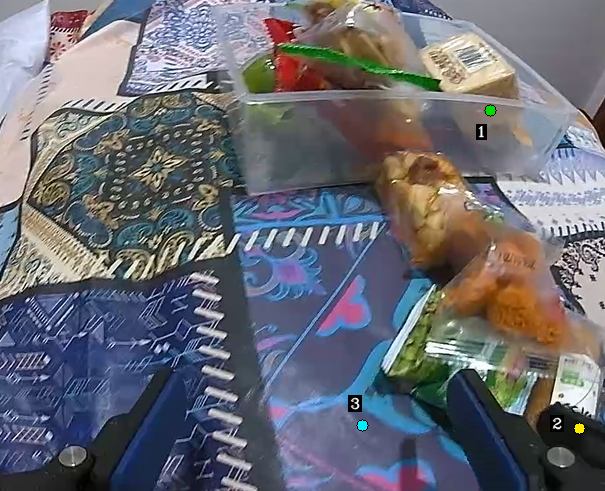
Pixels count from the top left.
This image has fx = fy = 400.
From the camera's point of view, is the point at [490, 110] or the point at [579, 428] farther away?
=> The point at [490, 110].
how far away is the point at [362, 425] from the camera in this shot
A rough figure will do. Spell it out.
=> Sixteen centimetres.
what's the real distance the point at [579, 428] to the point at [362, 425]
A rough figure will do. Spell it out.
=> Nine centimetres.
